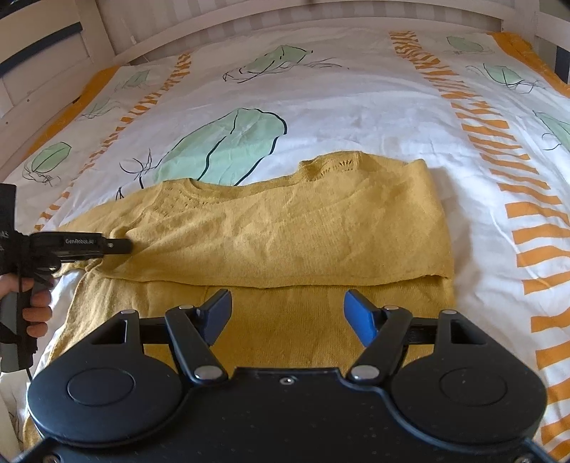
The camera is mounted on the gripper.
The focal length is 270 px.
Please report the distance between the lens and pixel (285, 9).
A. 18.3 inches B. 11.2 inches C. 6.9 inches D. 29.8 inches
D

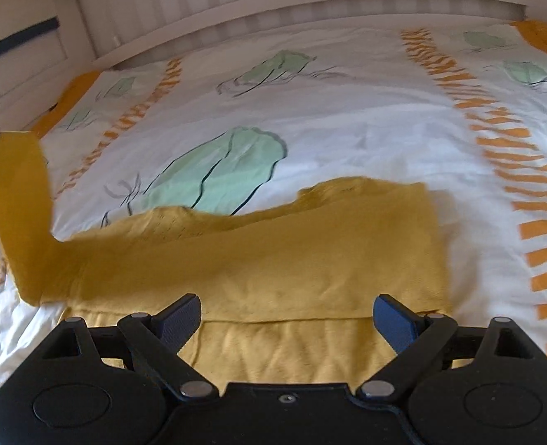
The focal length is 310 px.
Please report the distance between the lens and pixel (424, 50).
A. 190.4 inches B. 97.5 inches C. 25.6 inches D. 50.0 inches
C

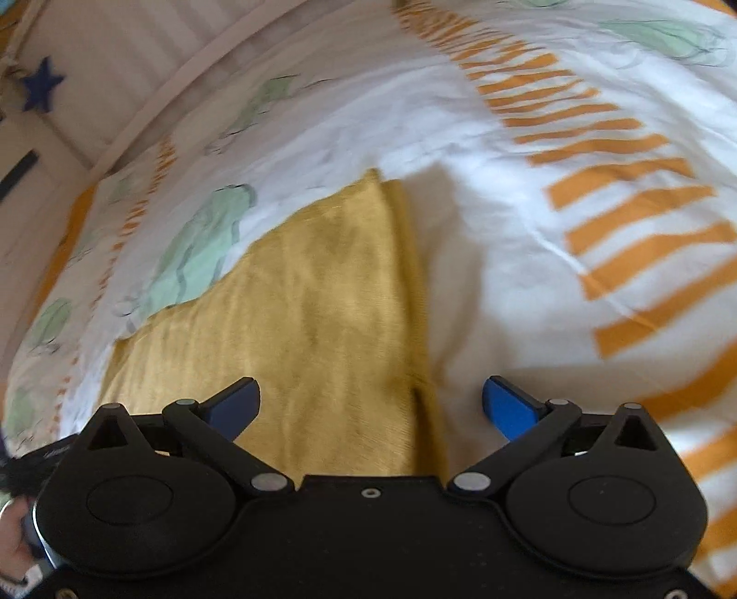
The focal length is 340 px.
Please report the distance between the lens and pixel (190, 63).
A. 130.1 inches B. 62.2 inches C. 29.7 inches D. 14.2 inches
C

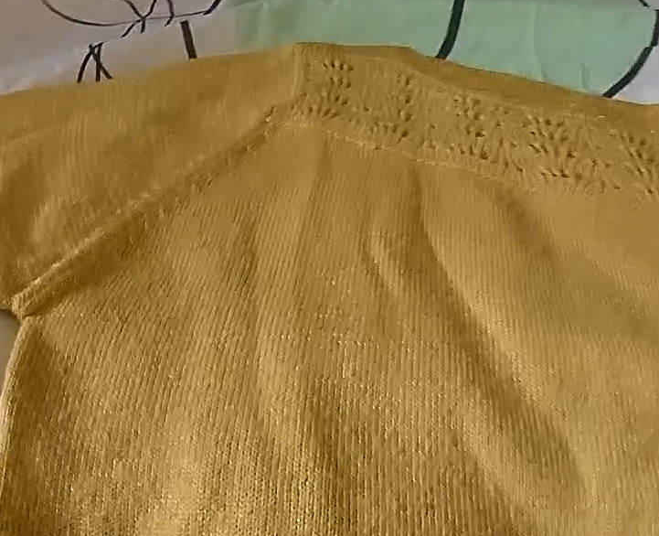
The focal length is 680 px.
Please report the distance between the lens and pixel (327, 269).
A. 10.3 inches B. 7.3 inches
B

